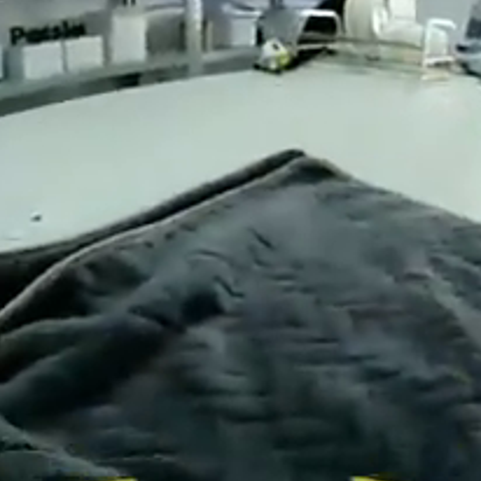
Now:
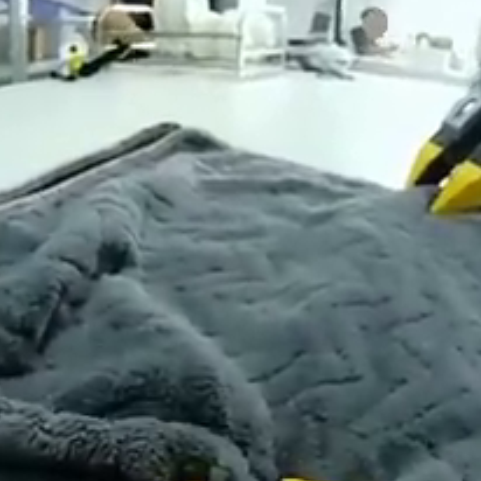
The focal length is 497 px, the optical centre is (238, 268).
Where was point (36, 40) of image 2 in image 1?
[207, 32]
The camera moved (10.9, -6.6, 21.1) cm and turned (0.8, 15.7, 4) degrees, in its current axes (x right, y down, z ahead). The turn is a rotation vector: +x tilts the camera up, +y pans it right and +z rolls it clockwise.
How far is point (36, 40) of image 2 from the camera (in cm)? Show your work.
In image 1: (207, 32)
Lens distortion: too large to triangulate
Depth by eye ≈ 250.4 cm
